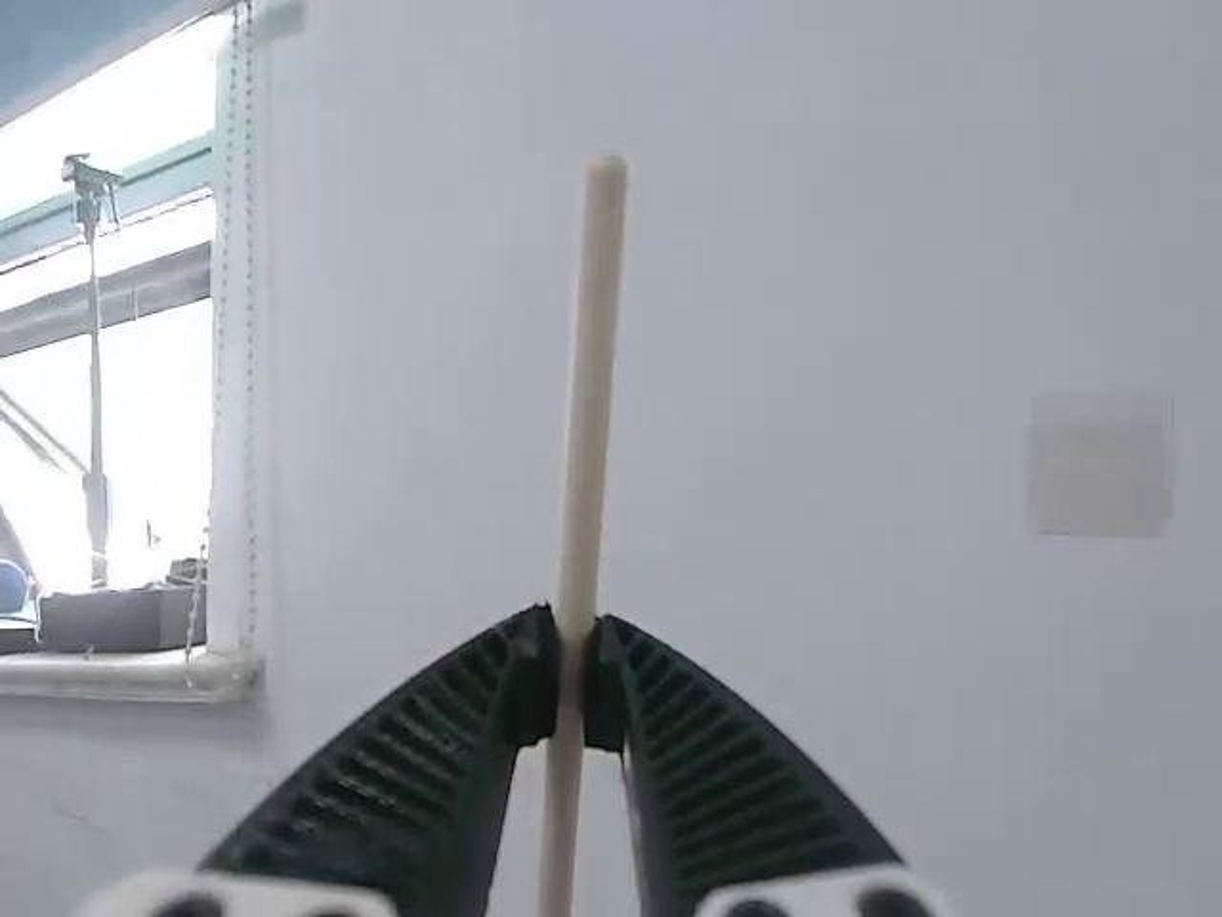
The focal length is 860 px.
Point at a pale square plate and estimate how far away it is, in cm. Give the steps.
Pixel: (1098, 465)
Opposite edges: (1100, 396), (1100, 535)
Size in the image = 535 − 396 = 139 px
Real size ≈ 6.5 cm
Distance from the camera = focal length × real size / size in the image = 860 × 6.5 / 139 = 40.2 cm
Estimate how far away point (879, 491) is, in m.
0.447
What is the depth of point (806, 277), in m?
0.472
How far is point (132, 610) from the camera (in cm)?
73.9
